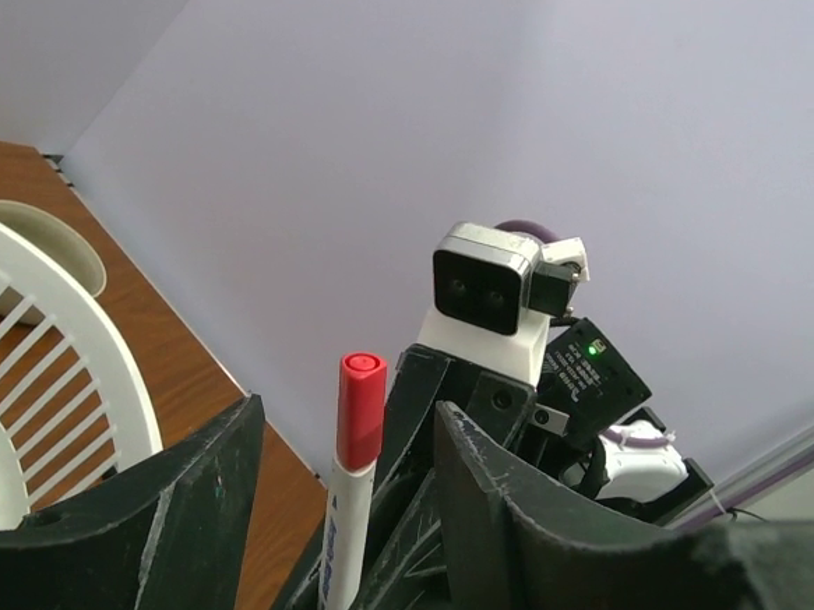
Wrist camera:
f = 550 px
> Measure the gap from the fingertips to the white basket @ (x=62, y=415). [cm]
37.2 centimeters
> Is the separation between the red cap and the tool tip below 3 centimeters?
Yes
